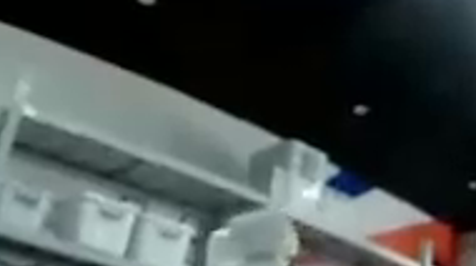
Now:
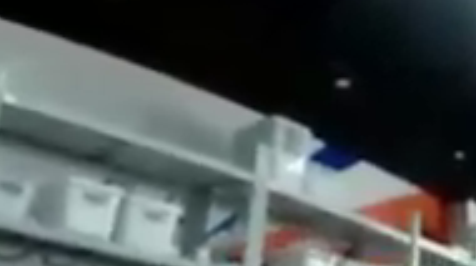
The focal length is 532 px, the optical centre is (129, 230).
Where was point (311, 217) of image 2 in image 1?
[324, 242]
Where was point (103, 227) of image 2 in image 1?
[117, 243]
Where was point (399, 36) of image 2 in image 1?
[418, 64]
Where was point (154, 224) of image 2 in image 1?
[167, 243]
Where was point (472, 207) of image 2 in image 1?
out of view
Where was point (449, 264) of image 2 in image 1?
out of view
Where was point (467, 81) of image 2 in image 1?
out of view
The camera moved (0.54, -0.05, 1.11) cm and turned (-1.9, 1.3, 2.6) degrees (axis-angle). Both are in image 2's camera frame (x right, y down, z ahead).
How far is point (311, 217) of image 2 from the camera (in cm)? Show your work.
In image 1: (324, 242)
Lens distortion: too large to triangulate
Depth ≈ 306.9 cm
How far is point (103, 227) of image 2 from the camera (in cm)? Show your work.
In image 1: (117, 243)
Lens distortion: small
Without the rotation = (117, 243) rotated by (1.9, -1.3, -2.6) degrees = (105, 226)
Shift in x = 105 − 103 = 2 px, too small to triangulate
Depth ≈ 249.6 cm
